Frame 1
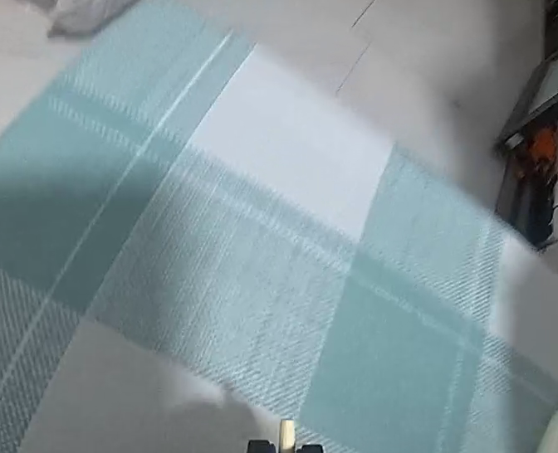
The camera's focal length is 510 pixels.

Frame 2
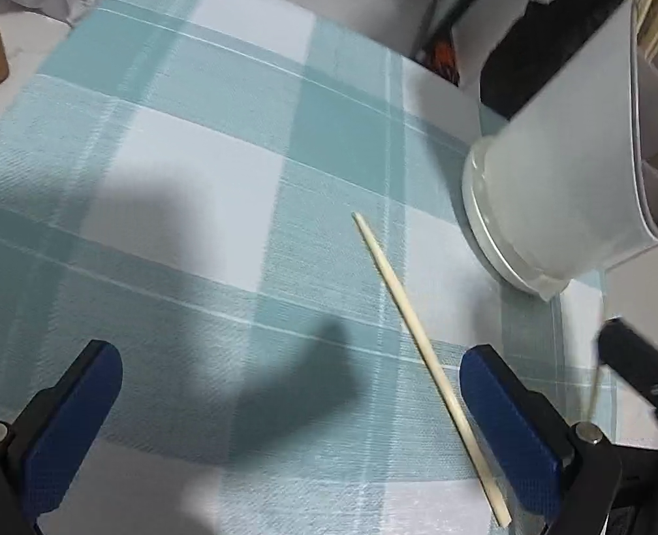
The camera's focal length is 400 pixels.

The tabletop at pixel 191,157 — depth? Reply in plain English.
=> That's 165 millimetres.
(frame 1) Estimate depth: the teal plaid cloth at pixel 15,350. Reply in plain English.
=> 129 millimetres, roughly.
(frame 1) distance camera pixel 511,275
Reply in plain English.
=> Around 229 millimetres.
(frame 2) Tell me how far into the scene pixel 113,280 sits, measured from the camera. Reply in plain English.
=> 133 millimetres from the camera.
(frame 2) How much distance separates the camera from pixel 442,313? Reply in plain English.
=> 202 millimetres from the camera.
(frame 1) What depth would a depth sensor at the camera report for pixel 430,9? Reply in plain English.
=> 1262 millimetres.
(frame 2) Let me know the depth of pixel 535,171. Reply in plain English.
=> The depth is 183 millimetres.
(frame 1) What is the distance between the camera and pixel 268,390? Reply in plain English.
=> Roughly 155 millimetres from the viewpoint.
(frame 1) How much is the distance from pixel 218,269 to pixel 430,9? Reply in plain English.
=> About 1326 millimetres, straight-line.
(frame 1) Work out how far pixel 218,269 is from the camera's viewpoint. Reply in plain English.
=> Pixel 218,269 sits about 167 millimetres away.
